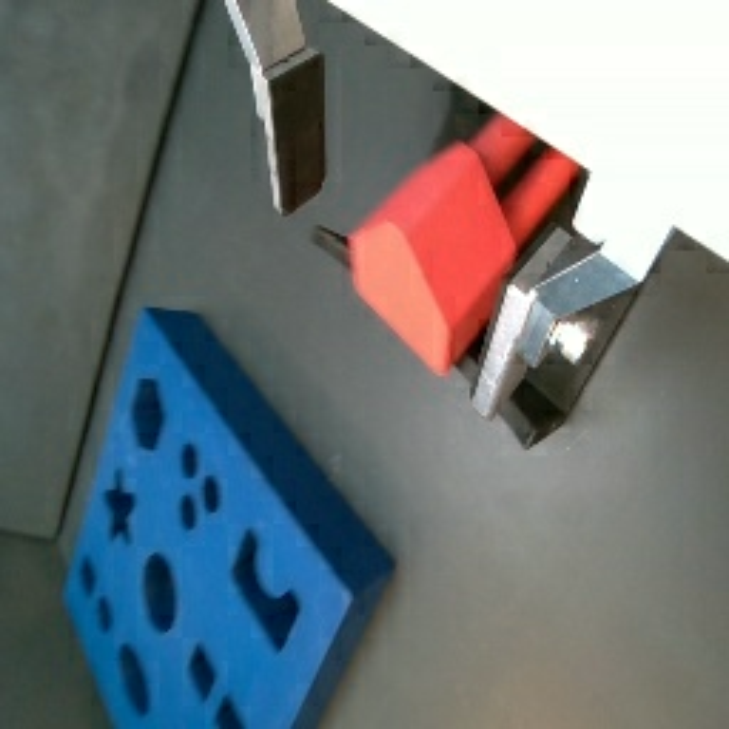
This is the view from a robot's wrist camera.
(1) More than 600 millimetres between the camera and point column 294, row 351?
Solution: No
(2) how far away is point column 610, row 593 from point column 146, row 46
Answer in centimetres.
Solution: They're about 43.9 centimetres apart.
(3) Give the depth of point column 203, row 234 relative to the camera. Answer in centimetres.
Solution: Maybe 37.1 centimetres.
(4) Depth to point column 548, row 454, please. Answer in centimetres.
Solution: 22.4 centimetres from the camera.
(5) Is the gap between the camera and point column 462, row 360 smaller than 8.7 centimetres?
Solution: No
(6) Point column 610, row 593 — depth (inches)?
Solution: The depth is 8.2 inches.
